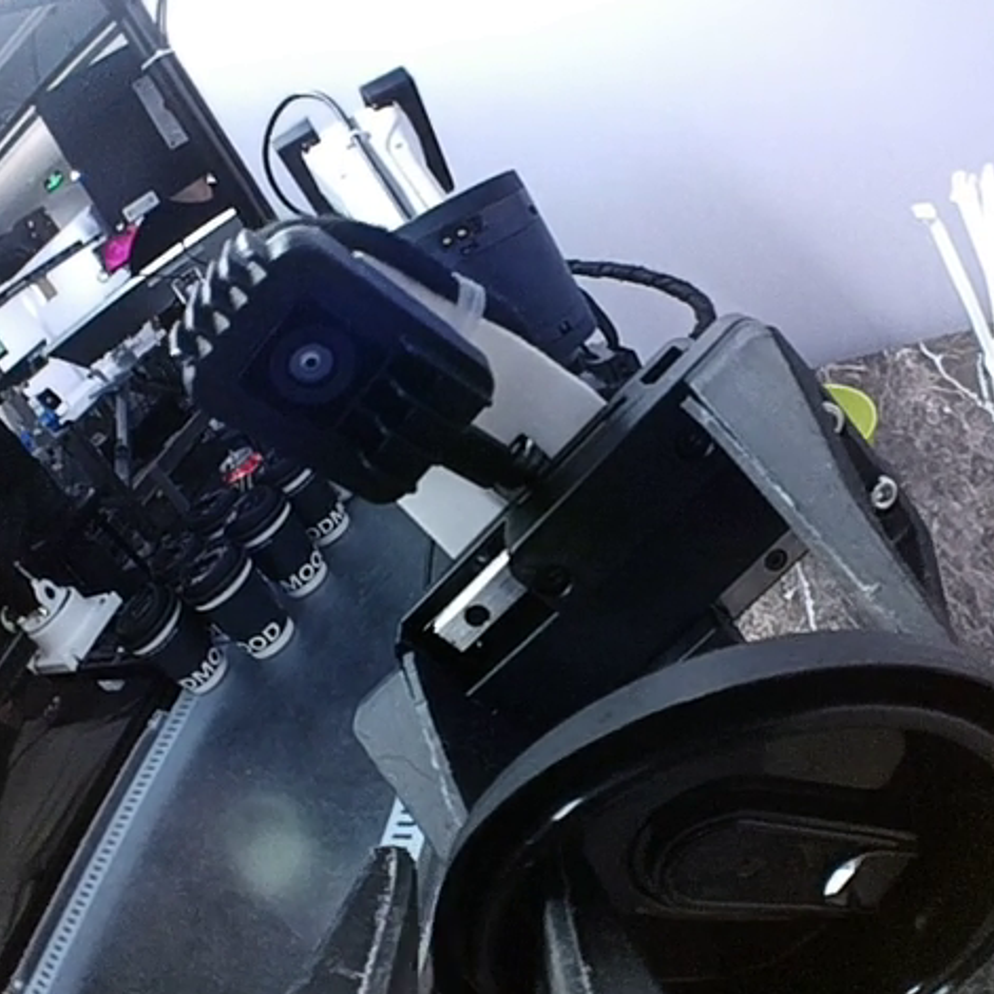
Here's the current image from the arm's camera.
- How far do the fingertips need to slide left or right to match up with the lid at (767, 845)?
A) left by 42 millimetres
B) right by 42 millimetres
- B) right by 42 millimetres
